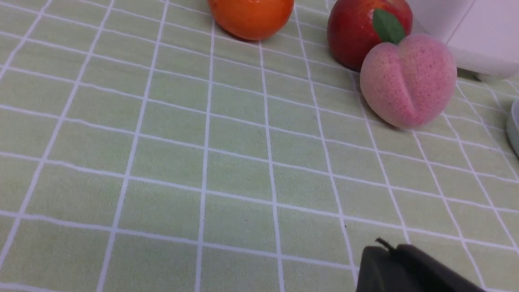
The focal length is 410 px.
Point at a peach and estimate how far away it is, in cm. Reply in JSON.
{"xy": [409, 71], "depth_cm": 33.7}
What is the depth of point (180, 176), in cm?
26.4
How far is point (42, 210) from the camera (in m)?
0.22
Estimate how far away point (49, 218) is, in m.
0.22
